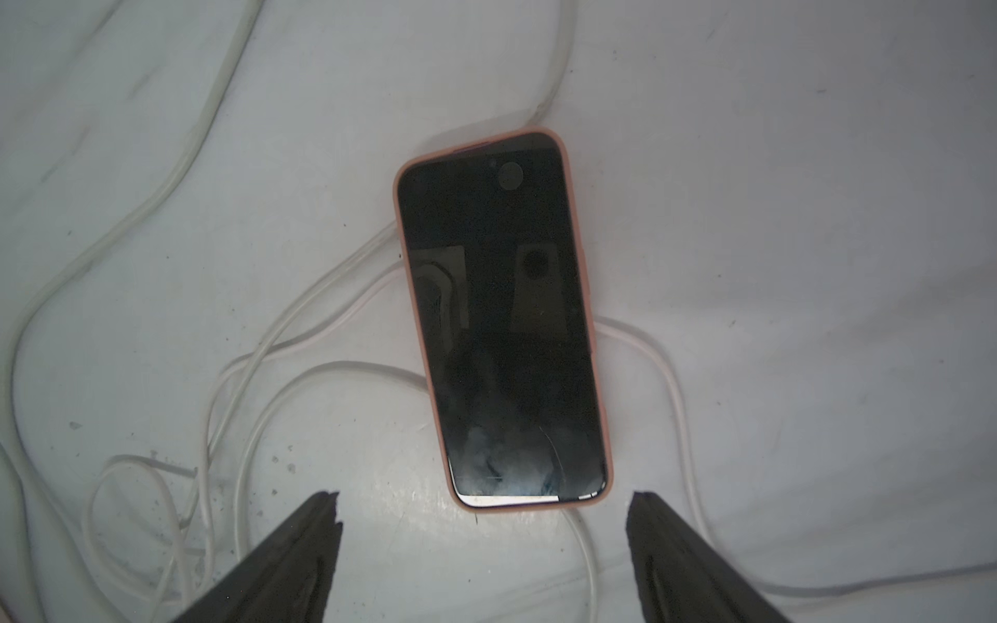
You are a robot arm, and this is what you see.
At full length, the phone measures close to 0.148 m.
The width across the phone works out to 0.073 m.
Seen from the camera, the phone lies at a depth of 0.143 m.
